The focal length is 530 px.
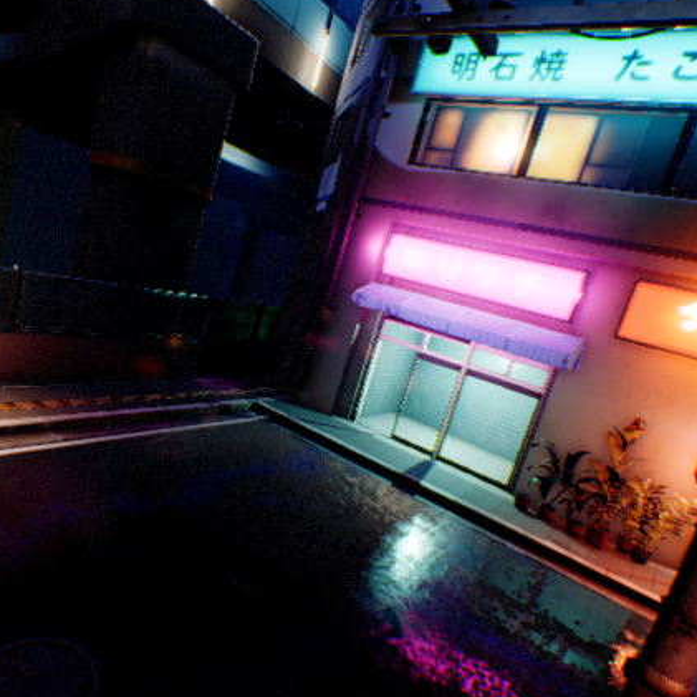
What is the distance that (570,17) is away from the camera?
9.31ft

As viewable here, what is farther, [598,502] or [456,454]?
[456,454]

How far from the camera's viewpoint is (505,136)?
13.2 m

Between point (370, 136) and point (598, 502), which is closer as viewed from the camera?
point (598, 502)

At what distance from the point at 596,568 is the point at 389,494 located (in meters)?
3.75

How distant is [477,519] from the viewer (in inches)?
428

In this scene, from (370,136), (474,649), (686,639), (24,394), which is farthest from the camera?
(370,136)

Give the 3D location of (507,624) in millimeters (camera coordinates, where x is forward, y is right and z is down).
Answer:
(7571, 2128, 3808)

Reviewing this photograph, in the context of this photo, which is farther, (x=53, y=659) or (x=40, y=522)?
(x=40, y=522)

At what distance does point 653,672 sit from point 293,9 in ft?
60.6

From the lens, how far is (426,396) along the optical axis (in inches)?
661

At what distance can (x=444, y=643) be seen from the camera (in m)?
6.68

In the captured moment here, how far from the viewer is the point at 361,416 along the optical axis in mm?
15342

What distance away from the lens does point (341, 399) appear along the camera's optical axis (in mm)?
14683

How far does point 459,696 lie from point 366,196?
11369 mm

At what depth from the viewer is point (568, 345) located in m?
11.7

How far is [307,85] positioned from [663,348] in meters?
13.4

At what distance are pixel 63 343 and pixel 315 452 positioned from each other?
19.6 ft

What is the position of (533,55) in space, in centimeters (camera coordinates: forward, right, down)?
(1220, 388, -629)

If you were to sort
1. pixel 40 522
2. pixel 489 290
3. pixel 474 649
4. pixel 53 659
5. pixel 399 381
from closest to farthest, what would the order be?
pixel 53 659 → pixel 40 522 → pixel 474 649 → pixel 489 290 → pixel 399 381

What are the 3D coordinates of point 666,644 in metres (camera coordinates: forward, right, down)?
(2.52, 1.38, 1.31)

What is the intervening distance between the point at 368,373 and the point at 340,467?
3.63 metres

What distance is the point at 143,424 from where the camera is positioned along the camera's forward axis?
10.3 m
